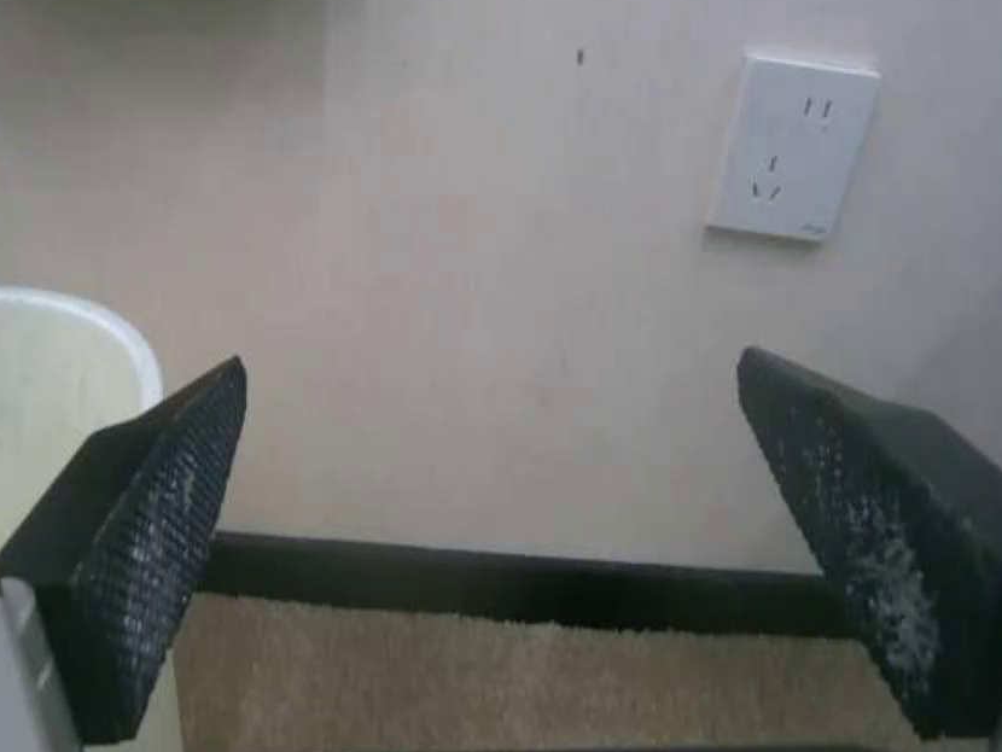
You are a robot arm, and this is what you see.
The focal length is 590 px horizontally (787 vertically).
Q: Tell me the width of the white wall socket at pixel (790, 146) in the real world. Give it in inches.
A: 3.6 in, roughly.
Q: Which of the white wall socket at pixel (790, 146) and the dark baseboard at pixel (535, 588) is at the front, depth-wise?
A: I'd say the white wall socket.
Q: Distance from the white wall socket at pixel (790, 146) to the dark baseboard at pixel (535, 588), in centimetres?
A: 34.5 cm
